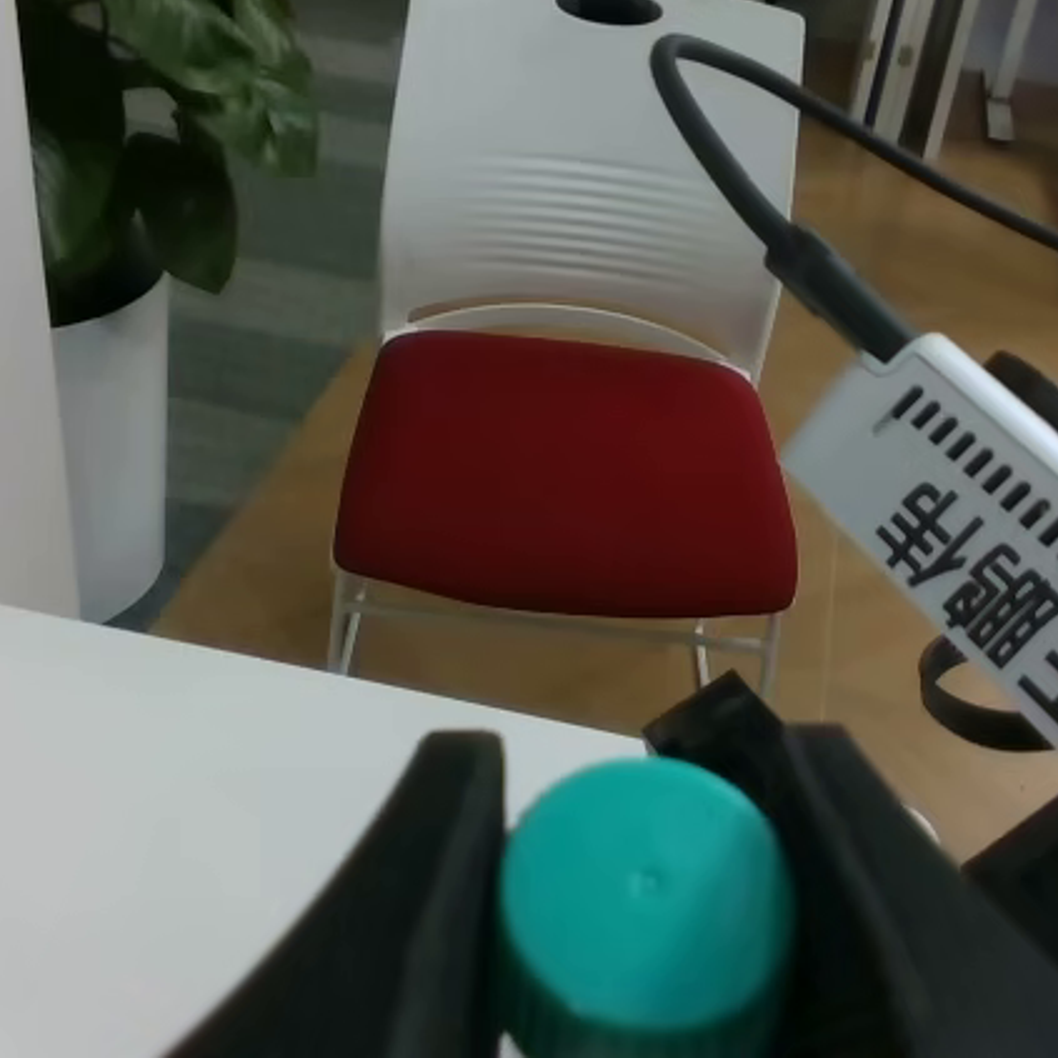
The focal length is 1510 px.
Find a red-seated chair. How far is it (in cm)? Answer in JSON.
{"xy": [571, 458], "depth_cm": 128.5}
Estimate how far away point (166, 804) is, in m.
0.572
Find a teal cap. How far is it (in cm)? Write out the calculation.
Pixel: (644, 904)
Opposite edges: (498, 905), (794, 905)
Size in the image = 794 - 498 = 296 px
Real size ≈ 2.0 cm
Depth = focal length × real size / size in the image = 1510 × 2.0 / 296 = 10.2 cm
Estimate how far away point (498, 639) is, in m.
1.672
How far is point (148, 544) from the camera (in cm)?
162.3
